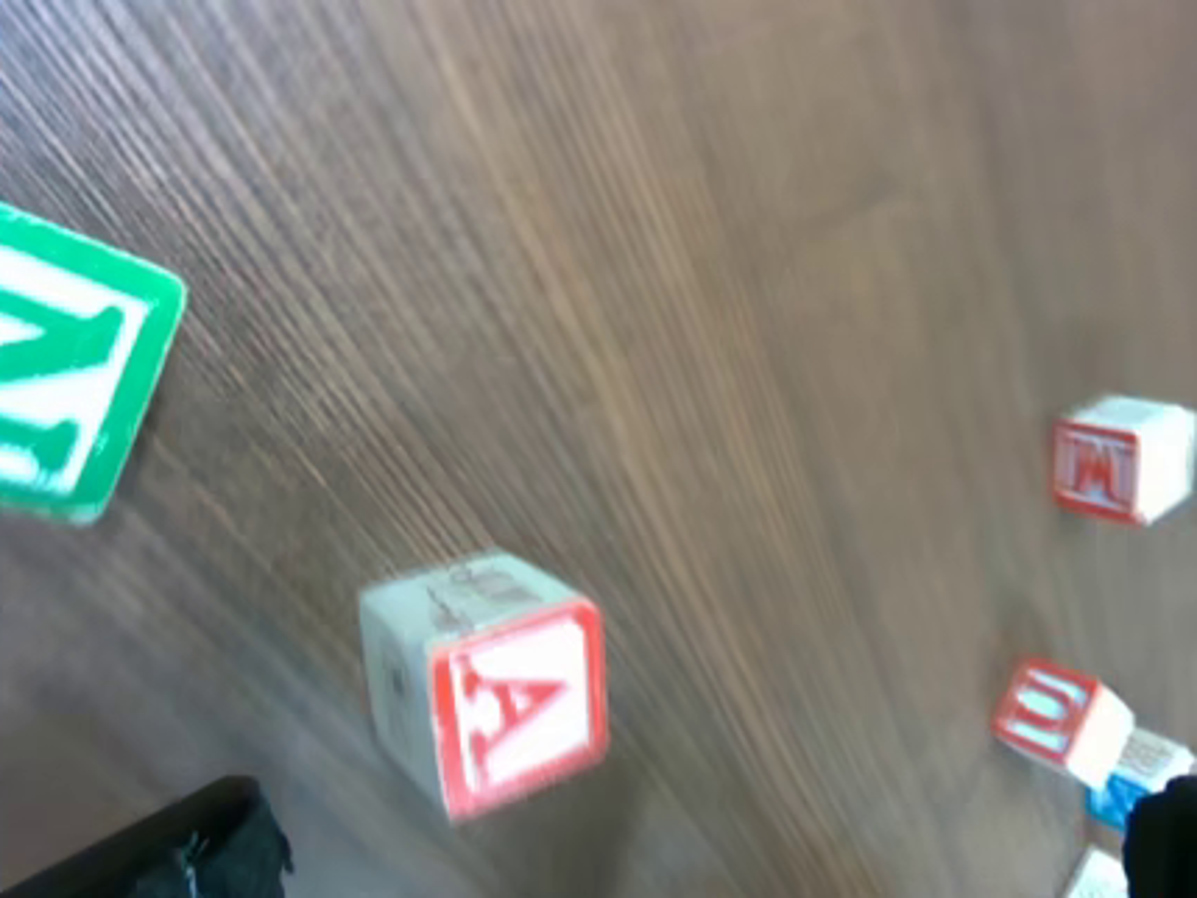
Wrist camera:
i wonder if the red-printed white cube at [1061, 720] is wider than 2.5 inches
No.

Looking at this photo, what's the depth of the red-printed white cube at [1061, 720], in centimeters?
29.4

